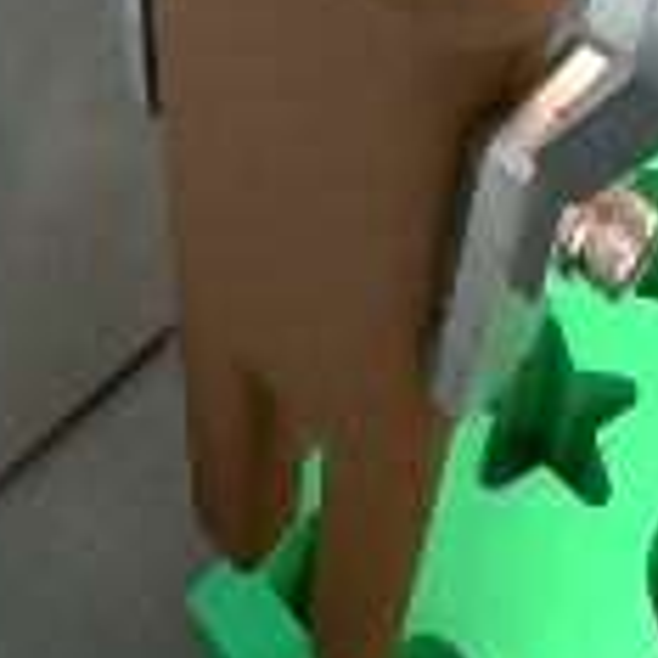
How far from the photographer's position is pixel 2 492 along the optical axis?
0.331 metres

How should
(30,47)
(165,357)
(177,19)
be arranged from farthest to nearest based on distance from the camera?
(165,357), (30,47), (177,19)

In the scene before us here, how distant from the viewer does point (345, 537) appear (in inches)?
7.32

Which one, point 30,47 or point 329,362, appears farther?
point 30,47

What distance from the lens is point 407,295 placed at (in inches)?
5.25

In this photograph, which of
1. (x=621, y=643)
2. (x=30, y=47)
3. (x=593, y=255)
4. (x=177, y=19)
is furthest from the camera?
(x=30, y=47)

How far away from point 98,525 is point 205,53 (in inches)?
8.36

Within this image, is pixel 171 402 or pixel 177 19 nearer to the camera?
pixel 177 19

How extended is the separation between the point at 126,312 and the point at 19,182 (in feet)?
0.184

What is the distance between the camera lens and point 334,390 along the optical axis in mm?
159

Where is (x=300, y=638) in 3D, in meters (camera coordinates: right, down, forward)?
(-0.008, 0.065, 0.244)

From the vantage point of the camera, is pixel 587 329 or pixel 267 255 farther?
pixel 587 329

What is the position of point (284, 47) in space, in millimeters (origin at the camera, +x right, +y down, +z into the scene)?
(-7, -30, 126)

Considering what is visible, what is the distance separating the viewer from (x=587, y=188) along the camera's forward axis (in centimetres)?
10.6

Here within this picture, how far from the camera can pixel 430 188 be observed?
0.394 feet

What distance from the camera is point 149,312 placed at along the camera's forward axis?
1.167 ft

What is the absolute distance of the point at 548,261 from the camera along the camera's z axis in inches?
4.58

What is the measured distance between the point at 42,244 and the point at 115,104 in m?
0.052

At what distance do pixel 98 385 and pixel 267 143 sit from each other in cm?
22.6

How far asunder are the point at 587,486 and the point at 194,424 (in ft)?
0.441

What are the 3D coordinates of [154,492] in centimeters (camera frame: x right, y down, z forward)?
(-6.6, 4.7, 32.9)

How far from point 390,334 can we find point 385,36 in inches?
1.59

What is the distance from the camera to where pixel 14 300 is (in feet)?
1.082
